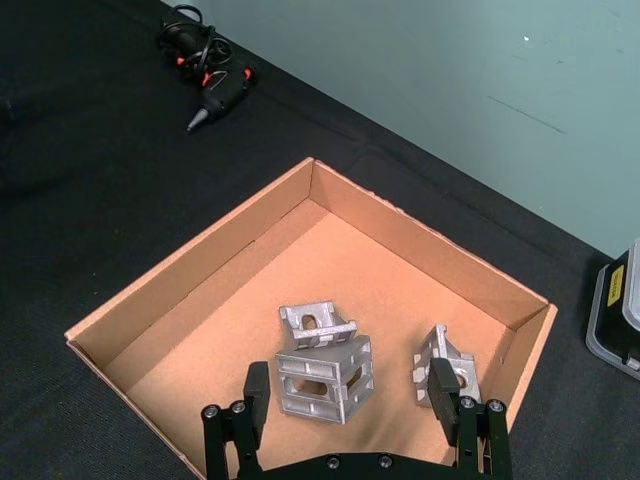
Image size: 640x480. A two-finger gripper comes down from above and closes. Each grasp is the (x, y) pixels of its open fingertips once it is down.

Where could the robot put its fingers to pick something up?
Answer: [[269, 386], [374, 337]]

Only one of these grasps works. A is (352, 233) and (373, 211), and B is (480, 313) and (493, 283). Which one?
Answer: A

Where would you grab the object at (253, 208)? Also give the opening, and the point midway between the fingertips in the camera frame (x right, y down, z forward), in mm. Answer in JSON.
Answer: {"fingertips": [[450, 386], [530, 448]], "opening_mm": 51, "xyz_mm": [98, 101, 225]}

